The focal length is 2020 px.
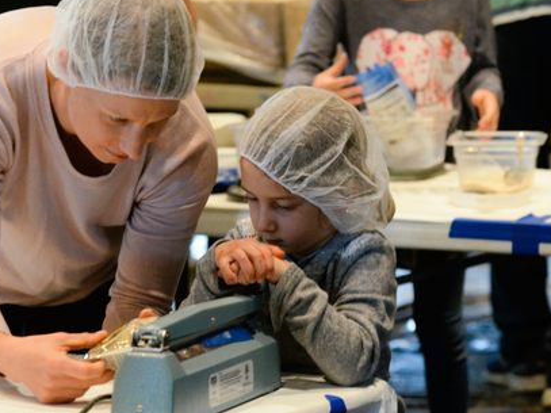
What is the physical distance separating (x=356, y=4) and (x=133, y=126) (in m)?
2.03

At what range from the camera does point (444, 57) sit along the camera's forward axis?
4671mm

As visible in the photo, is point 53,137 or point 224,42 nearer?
point 53,137

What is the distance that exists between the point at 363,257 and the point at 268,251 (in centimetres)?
17

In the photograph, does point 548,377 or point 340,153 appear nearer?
point 340,153

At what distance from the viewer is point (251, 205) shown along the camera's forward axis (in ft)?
9.78

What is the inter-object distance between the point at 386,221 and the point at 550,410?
300 centimetres

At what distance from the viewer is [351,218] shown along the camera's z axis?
9.65 feet

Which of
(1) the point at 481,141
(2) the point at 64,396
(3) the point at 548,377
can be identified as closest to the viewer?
(2) the point at 64,396

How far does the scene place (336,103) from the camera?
115 inches

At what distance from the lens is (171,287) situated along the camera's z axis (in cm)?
317

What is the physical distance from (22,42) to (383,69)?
5.14 ft

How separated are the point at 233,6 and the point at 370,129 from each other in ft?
11.5

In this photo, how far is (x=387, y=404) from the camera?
2.80 metres

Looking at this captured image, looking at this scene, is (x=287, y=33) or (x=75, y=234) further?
(x=287, y=33)

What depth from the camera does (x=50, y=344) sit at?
271 cm

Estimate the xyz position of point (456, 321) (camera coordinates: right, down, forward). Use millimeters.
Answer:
(415, 264, 4632)

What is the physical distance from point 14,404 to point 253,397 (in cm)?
32

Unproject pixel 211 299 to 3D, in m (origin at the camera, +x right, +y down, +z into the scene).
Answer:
(-0.09, 0.13, 2.88)

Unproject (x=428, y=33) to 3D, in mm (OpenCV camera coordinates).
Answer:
(354, -401, 4683)

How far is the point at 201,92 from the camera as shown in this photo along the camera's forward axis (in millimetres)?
6457

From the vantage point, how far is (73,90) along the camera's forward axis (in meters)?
2.80

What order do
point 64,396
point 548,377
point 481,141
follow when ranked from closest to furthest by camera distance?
point 64,396 < point 481,141 < point 548,377
